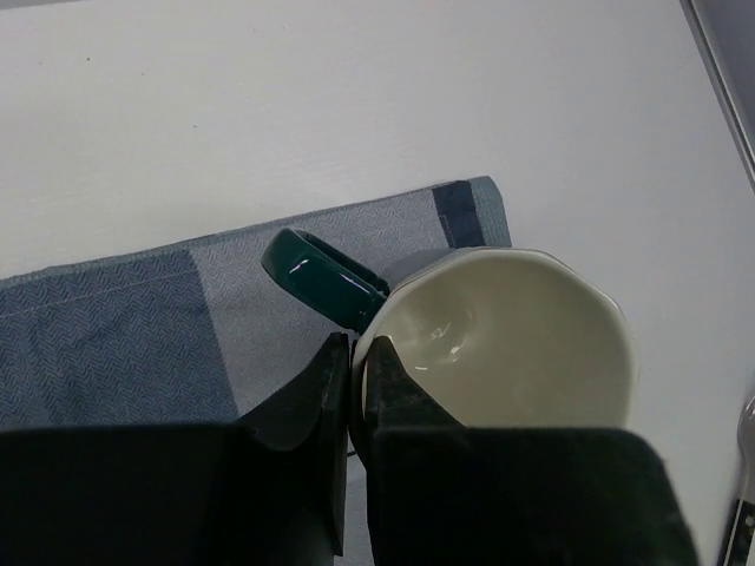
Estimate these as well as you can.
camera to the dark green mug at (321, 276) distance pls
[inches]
5.2 inches
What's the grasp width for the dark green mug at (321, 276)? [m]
0.018 metres
